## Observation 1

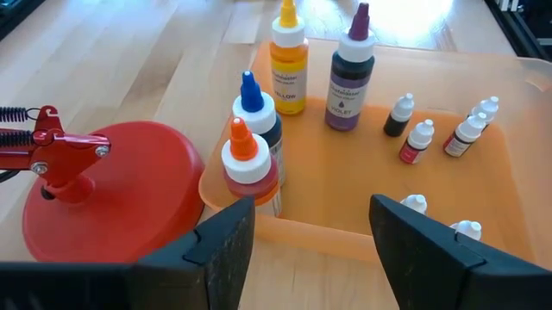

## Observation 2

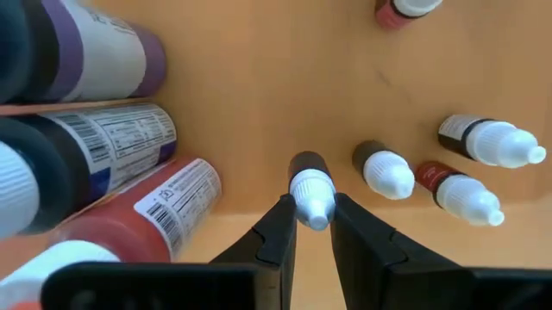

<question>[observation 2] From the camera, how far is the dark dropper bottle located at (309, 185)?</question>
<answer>Along the camera's viewing axis, the dark dropper bottle located at (309, 185) is 10.3 centimeters out.</answer>
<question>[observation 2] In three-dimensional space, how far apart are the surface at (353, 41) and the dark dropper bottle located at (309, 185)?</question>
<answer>From the surface at (353, 41) to the dark dropper bottle located at (309, 185) it is 7.7 centimeters.</answer>
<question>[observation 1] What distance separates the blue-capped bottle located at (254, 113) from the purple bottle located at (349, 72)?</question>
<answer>The straight-line distance between the blue-capped bottle located at (254, 113) and the purple bottle located at (349, 72) is 10.0 centimeters.</answer>
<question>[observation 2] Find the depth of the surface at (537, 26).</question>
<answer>The photo places the surface at (537, 26) at a depth of 12.9 centimeters.</answer>
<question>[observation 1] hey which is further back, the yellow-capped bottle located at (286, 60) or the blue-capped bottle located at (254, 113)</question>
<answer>Of the yellow-capped bottle located at (286, 60) and the blue-capped bottle located at (254, 113), the more remote from the camera is the yellow-capped bottle.</answer>
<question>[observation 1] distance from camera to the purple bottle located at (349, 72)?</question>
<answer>The estimated depth of the purple bottle located at (349, 72) from the camera is 22.8 centimeters.</answer>
